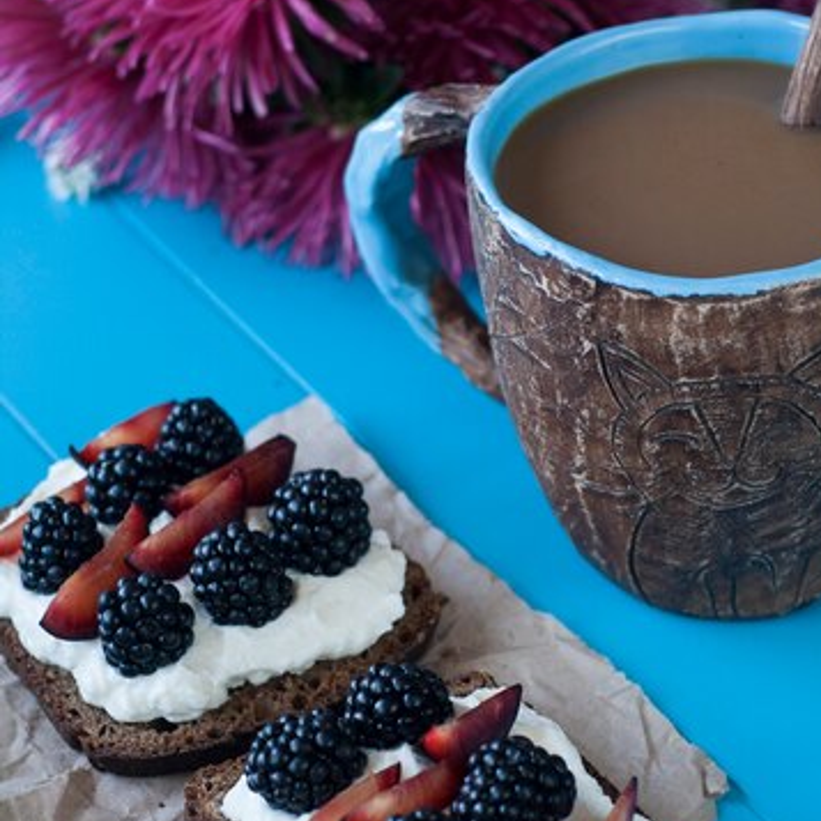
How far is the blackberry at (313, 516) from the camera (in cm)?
54.0
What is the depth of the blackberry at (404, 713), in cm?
50.4
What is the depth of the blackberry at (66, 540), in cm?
54.1
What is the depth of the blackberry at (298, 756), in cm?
49.5
